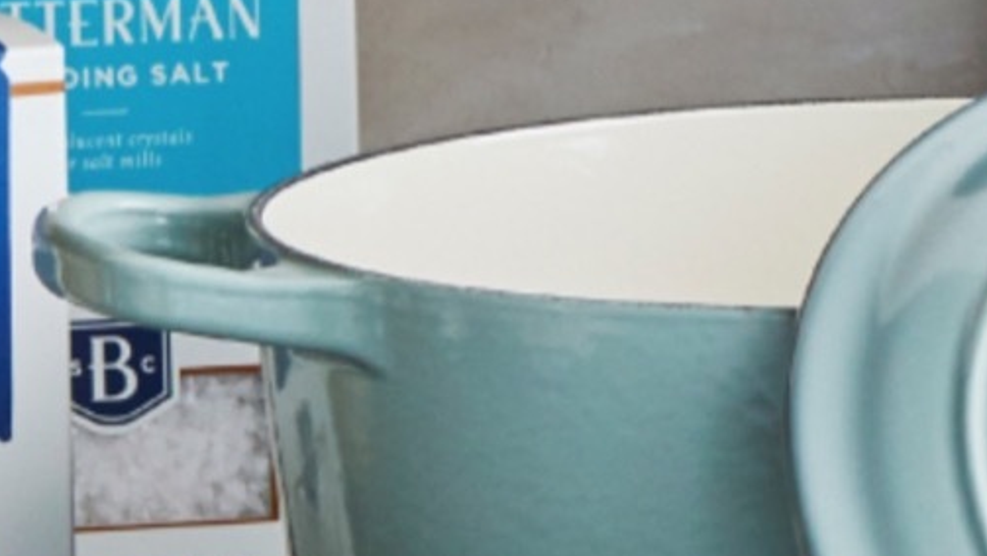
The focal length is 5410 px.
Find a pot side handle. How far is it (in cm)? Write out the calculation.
Location: (199, 274)
Edges: (36, 226), (375, 327)
Apparent span = sqrt((375 - 36)**2 + (327 - 226)**2) = 354 px
Actual span ~ 6.2 cm
Distance from the camera = focal length * actual span / apparent span = 5410 * 6.2 / 354 = 94.8 cm
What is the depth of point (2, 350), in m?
1.07
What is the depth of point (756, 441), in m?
0.94
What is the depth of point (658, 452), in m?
0.94
